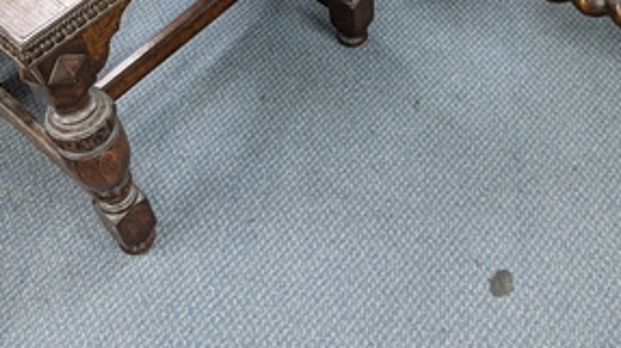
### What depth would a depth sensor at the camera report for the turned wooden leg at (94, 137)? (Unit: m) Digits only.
1.29

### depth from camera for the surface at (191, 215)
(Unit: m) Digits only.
1.54

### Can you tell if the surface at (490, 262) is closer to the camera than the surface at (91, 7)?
no

